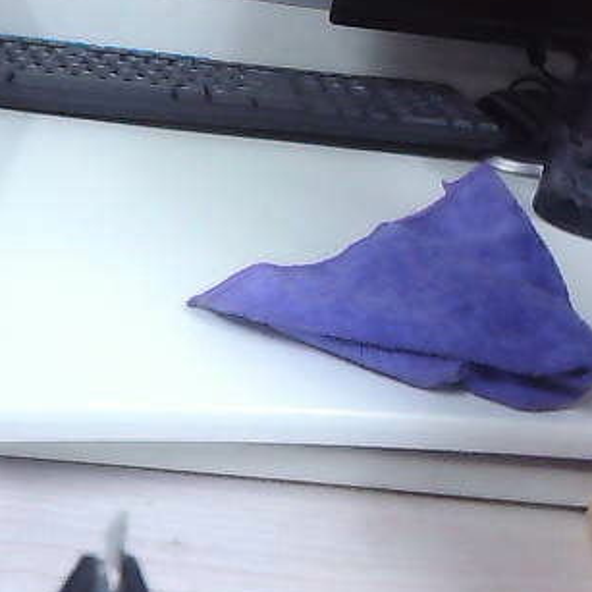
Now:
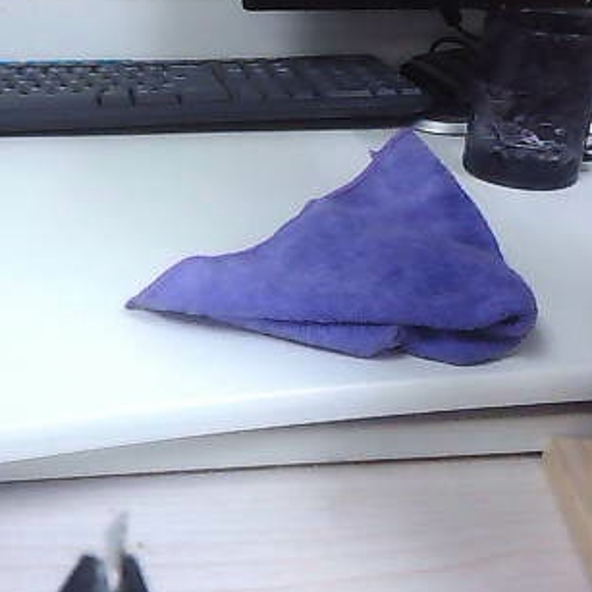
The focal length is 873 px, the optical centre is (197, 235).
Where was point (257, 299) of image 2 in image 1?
[322, 315]
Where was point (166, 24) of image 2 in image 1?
[248, 27]
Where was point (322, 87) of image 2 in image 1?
[398, 111]
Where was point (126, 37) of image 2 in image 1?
[206, 35]
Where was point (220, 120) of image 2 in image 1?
[292, 130]
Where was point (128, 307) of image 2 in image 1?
[189, 305]
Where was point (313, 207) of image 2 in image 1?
[384, 230]
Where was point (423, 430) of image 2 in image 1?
[470, 470]
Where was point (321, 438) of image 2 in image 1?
[367, 463]
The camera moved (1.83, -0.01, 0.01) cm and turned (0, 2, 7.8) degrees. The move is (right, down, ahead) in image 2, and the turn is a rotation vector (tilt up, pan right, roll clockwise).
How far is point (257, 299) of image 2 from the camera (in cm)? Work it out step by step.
Match in image 1: (322, 315)
Lens distortion: small
Without the rotation = (322, 315) rotated by (0, -2, -7.8) degrees = (301, 299)
Parallax in x = 301 - 257 = 44 px
Pixels from centre = 301 - 197 = 104 px
Depth = (focal length * move right - pixels from centre * move ahead) / parallax = (873 * 1.83 - 104 * 0.01) / 44 = (1597.59 - 1.04) / 44 = 1596.55 / 44 = 36.3 cm
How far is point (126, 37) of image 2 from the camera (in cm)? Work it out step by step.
Match in image 1: (206, 35)
Lens distortion: small
Without the rotation = (206, 35) rotated by (0, -2, -7.8) degrees = (148, 38)
Parallax in x = 148 - 126 = 22 px
Pixels from centre = 148 - 197 = -49 px
Depth = (focal length * move right - pixels from centre * move ahead) / parallax = (873 * 1.83 - (-49) * 0.01) / 22 = (1597.59 - (-0.49)) / 22 = 1598.08 / 22 = 72.6 cm
